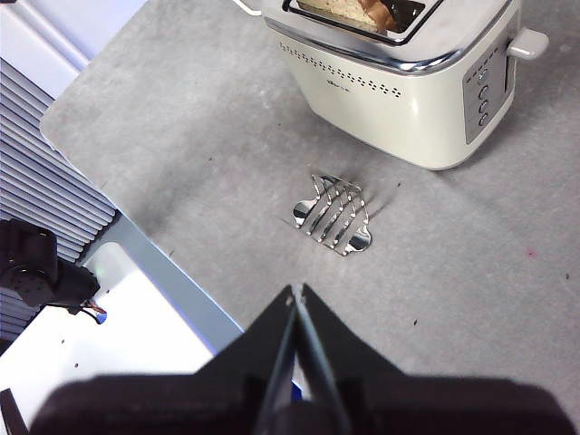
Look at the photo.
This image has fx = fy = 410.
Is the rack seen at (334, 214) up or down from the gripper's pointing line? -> down
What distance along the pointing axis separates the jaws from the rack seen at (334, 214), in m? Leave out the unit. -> 0.365
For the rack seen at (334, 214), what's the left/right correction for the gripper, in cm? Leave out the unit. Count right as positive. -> +4.6
